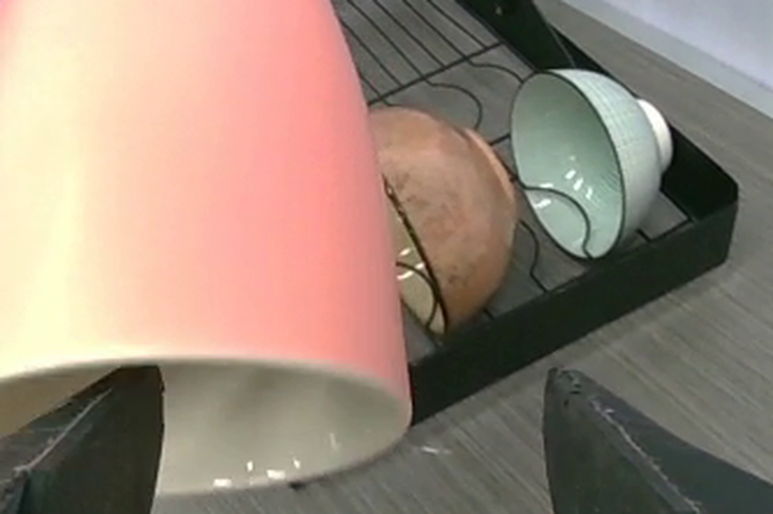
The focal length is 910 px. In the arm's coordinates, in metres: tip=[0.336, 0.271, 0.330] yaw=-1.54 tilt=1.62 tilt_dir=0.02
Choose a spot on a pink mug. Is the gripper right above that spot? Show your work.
Pink mug: pixel (163, 197)
Going straight down, the gripper lands at: (347, 392)
Error right in the picture ≈ -0.021 m
Error up in the picture ≈ 0.010 m
Picture right, in the arm's axes = (cos(yaw), sin(yaw)) = (cos(-1.54), sin(-1.54)) = (0.031, -1.000)
Picture up, in the arm's axes = (-sin(yaw), cos(yaw)) = (1.000, 0.031)
Move = error right × picture right + error up × picture up = -0.021 × (0.031, -1.000) + 0.010 × (1.000, 0.031) = (0.009, 0.021) m
Goal = tip + move = (0.336, 0.271) + (0.009, 0.021) = (0.345, 0.292) m
Distance to move = √(0.009² + 0.021²) = 0.023 m
Lined up (within 0.02 m)? 0.023 ≥ 0.02, so no
